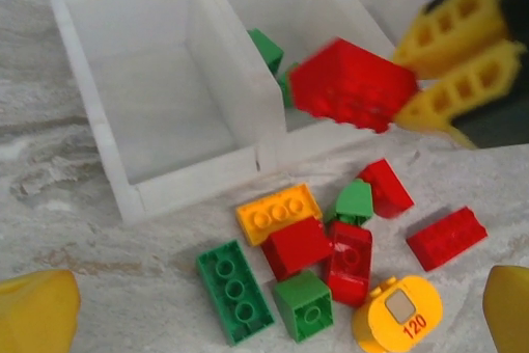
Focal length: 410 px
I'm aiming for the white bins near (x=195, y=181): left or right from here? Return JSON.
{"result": "left"}

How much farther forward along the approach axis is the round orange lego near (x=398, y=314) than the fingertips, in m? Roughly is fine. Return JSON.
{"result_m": 0.14}

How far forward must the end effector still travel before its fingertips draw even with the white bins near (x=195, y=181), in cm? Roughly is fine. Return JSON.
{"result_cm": 18}

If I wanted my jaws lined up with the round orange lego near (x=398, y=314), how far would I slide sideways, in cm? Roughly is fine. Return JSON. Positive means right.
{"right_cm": 9}

